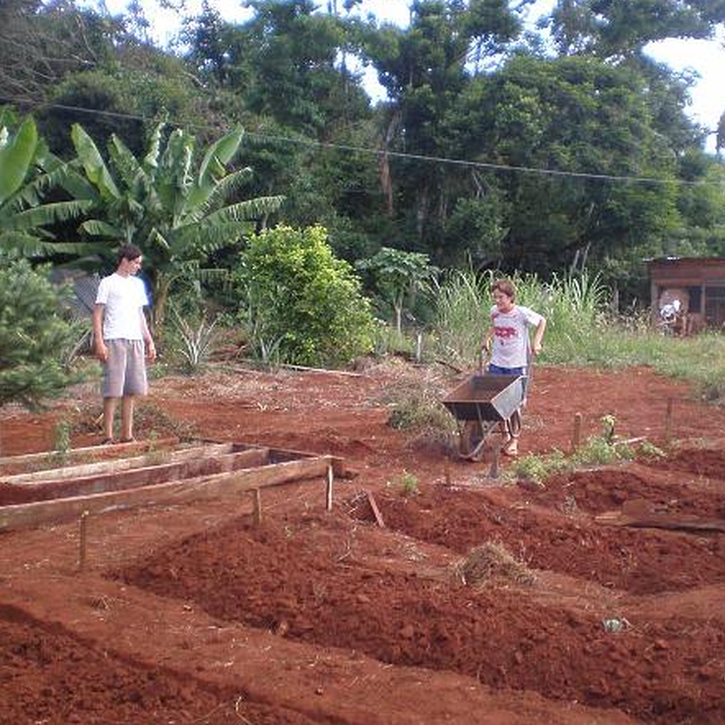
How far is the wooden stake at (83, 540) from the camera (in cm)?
507.2
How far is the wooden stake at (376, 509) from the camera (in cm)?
619.5
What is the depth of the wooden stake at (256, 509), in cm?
562.9
